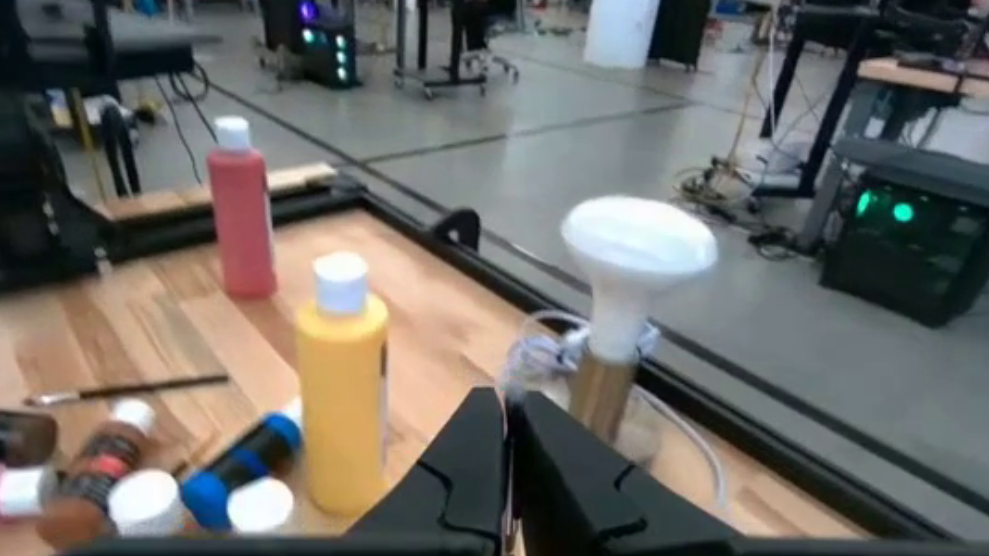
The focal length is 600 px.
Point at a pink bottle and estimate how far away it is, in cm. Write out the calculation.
Position in the image: (234, 160)
Edges: (231, 118), (251, 297)
Size in pixels = √((251 - 231)² + (297 - 118)²) = 180 px
True size ≈ 16.4 cm
Depth = focal length × true size / size in pixels = 600 × 16.4 / 180 = 54.7 cm
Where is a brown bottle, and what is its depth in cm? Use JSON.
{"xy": [73, 521], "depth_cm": 32.7}
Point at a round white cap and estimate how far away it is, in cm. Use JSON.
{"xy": [258, 503], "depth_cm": 25.6}
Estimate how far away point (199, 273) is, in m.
0.613
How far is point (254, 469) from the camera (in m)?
0.368
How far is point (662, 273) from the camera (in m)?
0.338
